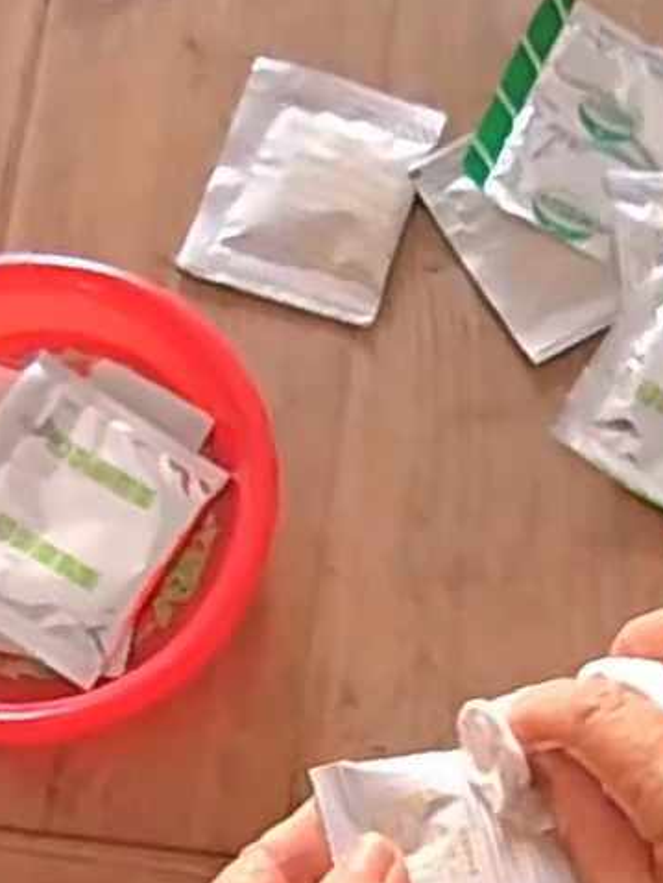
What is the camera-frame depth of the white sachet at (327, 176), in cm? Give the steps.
Opposite edges: (346, 78), (265, 302)
Real size parallel to the image plane ~ 7.6 cm
Size in the image = sqrt((346 - 265)**2 + (302 - 78)**2) = 238 px
Focal length ~ 1340 px
Depth = focal length * real size / size in the image = 1340 * 7.6 / 238 = 42.8 cm
